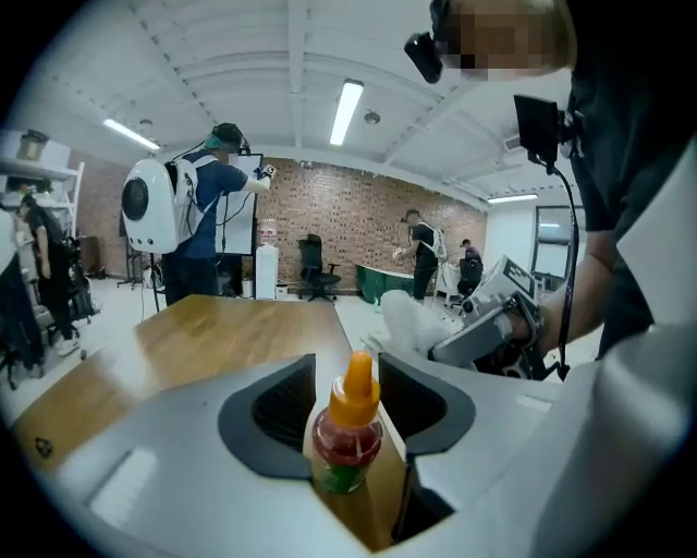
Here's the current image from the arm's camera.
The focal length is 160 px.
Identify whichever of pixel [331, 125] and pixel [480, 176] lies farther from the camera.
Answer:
Looks like pixel [480, 176].
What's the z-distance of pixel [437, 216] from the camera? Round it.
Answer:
Somewhere near 3.5 m.
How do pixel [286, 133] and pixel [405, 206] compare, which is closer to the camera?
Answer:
The closer one is pixel [286, 133].
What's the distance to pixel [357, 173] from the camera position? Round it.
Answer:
That's 3.0 m.
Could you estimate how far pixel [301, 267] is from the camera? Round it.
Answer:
3.0 m or so.
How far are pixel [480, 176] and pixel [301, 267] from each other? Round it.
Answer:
Estimated: 4.2 m.
